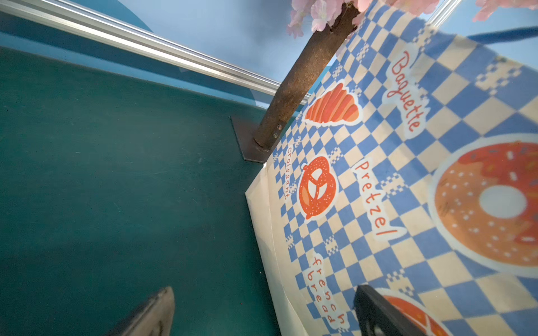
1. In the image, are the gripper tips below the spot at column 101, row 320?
No.
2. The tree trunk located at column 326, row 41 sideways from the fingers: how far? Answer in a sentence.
Centering the tool tip on the tree trunk located at column 326, row 41 calls for a sideways translation of 100 mm to the right.
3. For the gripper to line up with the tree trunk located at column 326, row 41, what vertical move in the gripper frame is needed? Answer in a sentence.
Measured in the wrist cam image, the tree trunk located at column 326, row 41's vertical distance from the end effector's aim line is 137 mm up.
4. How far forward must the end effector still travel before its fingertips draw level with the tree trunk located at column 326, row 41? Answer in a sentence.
In the pointing direction, the distance still to close between the jaws and the tree trunk located at column 326, row 41 is 305 mm.
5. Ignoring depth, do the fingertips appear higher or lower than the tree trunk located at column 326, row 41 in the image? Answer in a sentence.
The fingertips are lower in the image.
